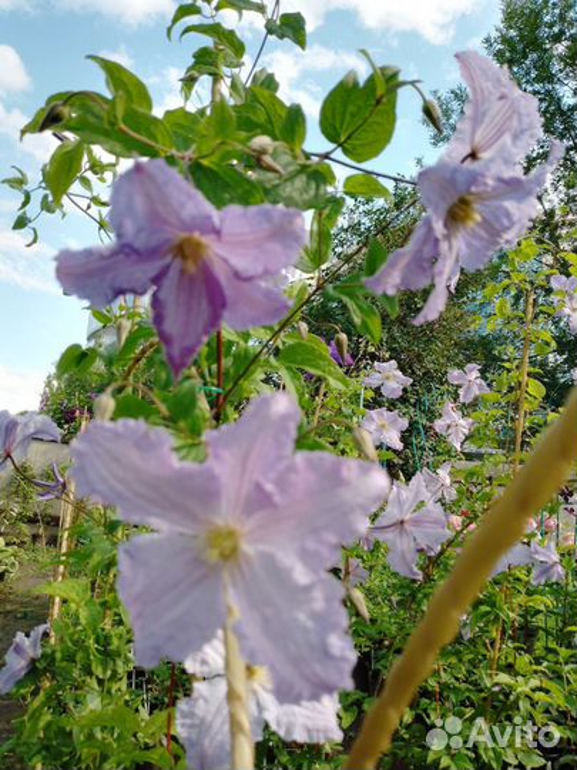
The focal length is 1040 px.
the green leaf at pixel (361, 114) distance from viewpoint (centimeters)	50.2
camera range to the flower petal at pixel (143, 475) (centimeters)	33.4
sensor-to-surface at (463, 238) distance (centimeters)	45.6
estimated depth of the surface at (275, 411) (centimeters)	32.3
camera-to-surface at (435, 203) distance (centimeters)	41.5
distance from camera to the surface at (154, 131) (centimeters)	44.7
the green leaf at pixel (361, 114) / the flower petal at pixel (143, 475) distance (centimeters)	24.6
